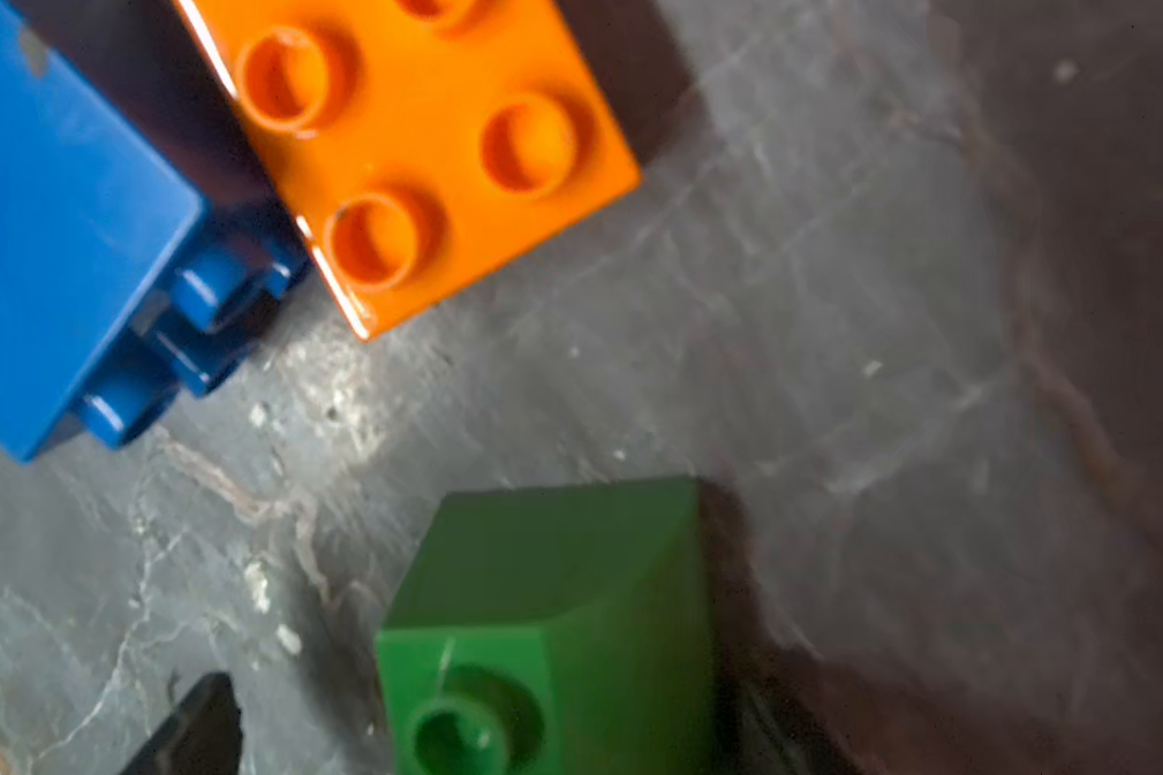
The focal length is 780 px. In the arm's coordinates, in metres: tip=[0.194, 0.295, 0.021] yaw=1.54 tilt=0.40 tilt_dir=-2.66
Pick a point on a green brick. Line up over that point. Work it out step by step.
Green brick: at (548, 635)
Going straight down, the gripper lands at: (460, 725)
Gap right in the picture ≈ 0.013 m
Gap up in the picture ≈ 0.024 m
Picture right, in the arm's axes = (cos(yaw), sin(yaw)) = (cos(1.54), sin(1.54)) = (0.031, 1.000)
Picture up, in the arm's axes = (-sin(yaw), cos(yaw)) = (-1.000, 0.031)
Move = gap right × picture right + gap up × picture up = 0.013 × (0.031, 1.000) + 0.024 × (-1.000, 0.031) = (-0.024, 0.014) m
Goal = tip + move = (0.194, 0.295) + (-0.024, 0.014) = (0.170, 0.309) m
Length of the move = √((-0.024)² + 0.014²) = 0.028 m
Already lined up (within 0.02 m)? 0.028 ≥ 0.02, so no
